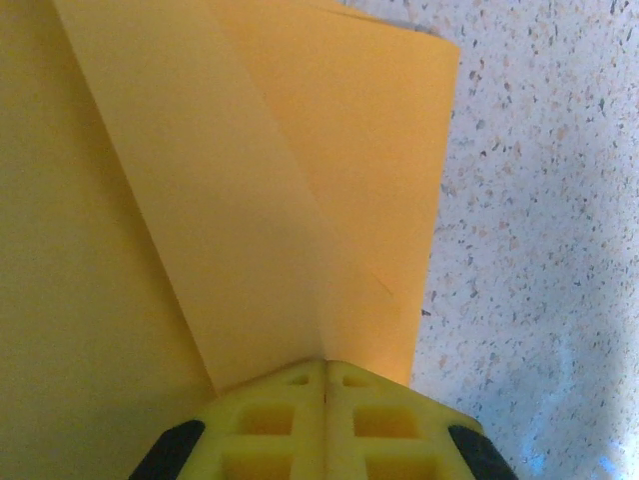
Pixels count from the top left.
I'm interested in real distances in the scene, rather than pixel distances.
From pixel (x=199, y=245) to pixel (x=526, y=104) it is 10.6 cm.
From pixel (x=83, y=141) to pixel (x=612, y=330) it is 22.1 cm.
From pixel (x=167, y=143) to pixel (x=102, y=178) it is 1.2 cm.
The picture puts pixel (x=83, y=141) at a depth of 6.0 cm.
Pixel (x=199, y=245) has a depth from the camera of 7.1 cm.
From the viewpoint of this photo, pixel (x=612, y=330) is 18.1 cm away.
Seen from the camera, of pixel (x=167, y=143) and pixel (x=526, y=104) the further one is pixel (x=526, y=104).
